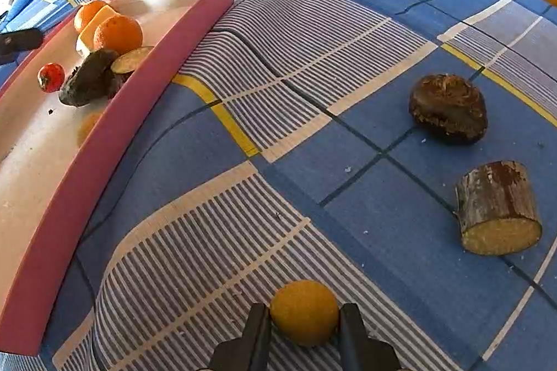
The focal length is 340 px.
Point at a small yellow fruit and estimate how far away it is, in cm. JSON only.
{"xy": [303, 306], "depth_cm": 11.2}
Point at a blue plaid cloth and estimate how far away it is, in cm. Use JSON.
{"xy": [281, 160], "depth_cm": 16.2}
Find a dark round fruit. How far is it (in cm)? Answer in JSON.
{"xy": [447, 105], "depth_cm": 14.8}
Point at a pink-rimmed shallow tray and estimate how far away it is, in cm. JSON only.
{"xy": [15, 200], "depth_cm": 16.6}
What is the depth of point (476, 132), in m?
0.15
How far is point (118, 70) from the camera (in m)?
0.17
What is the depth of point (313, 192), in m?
0.15
